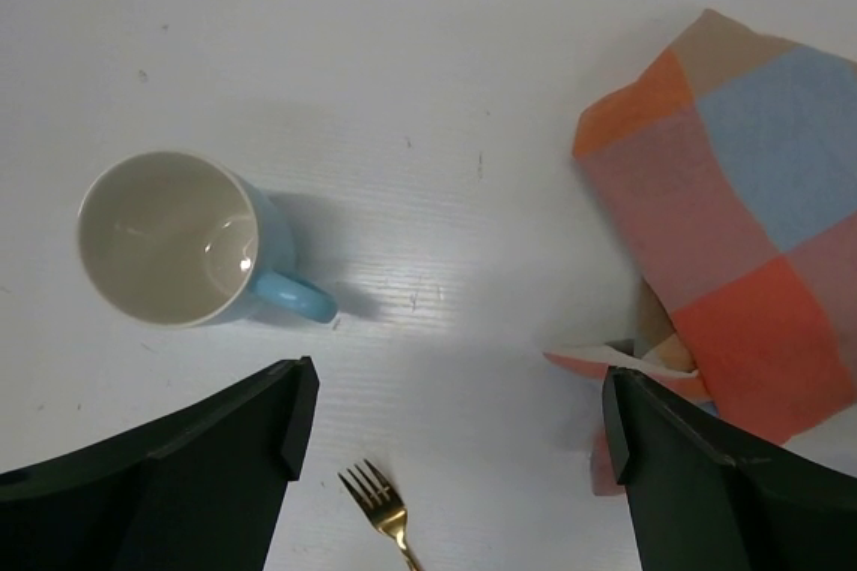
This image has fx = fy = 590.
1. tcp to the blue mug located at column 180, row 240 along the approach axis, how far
6.1 in or so.
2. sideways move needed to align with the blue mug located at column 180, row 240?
Around 6.3 in left.
